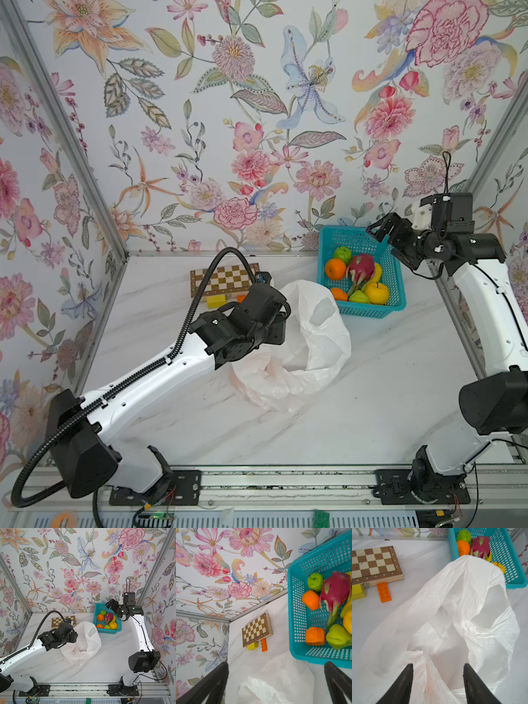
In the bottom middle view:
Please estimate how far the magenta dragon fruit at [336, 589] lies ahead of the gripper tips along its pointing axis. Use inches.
Something like 9.4in.
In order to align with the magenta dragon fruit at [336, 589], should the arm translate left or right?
Right, I think.
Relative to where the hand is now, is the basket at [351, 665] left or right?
Right, as far as I can tell.
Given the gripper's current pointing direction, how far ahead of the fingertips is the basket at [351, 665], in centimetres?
Approx. 8.9cm.
